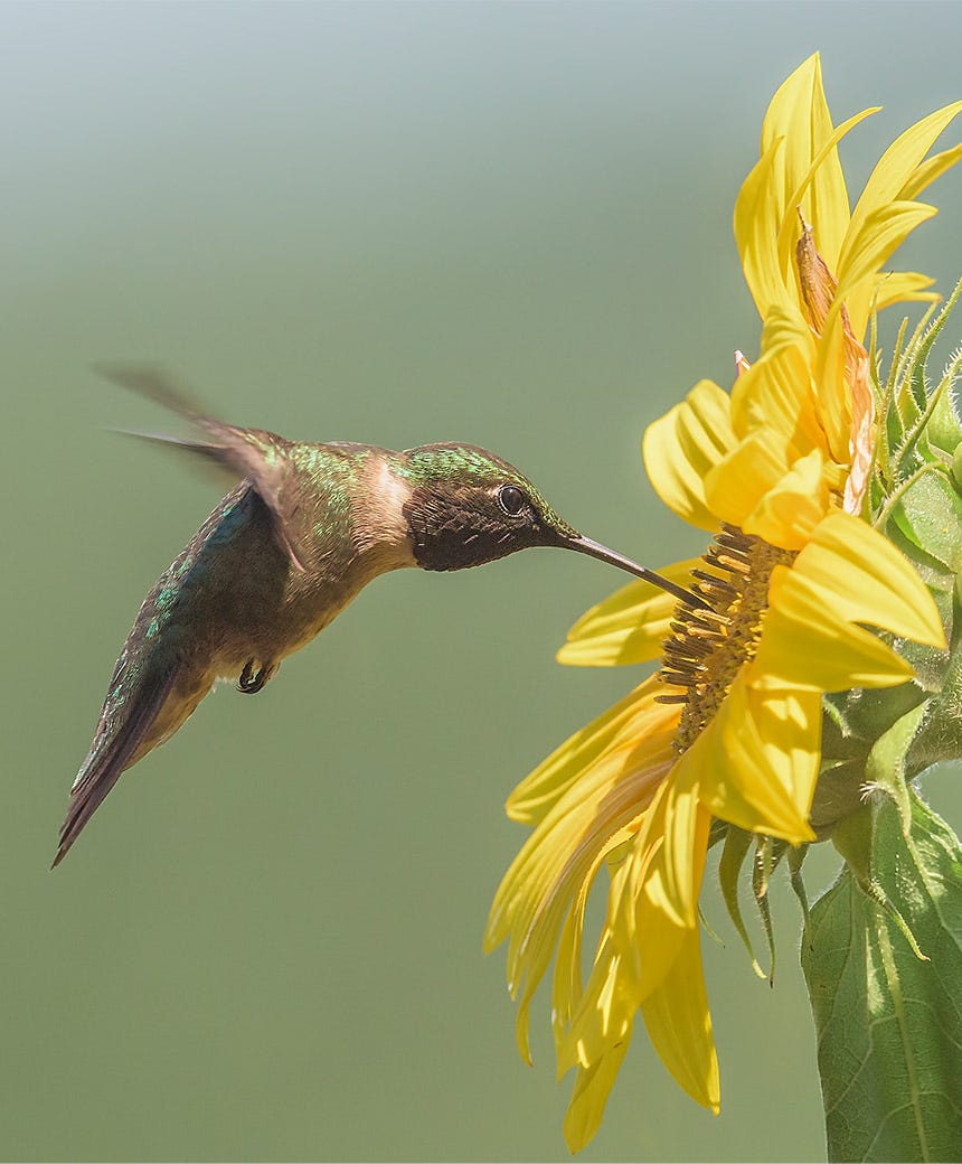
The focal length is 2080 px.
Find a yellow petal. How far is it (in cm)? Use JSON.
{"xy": [569, 857], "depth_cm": 20.3}
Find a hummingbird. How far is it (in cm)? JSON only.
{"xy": [295, 565], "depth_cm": 23.1}
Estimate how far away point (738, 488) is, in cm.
17.2
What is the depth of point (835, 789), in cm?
17.5
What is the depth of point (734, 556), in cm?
19.4
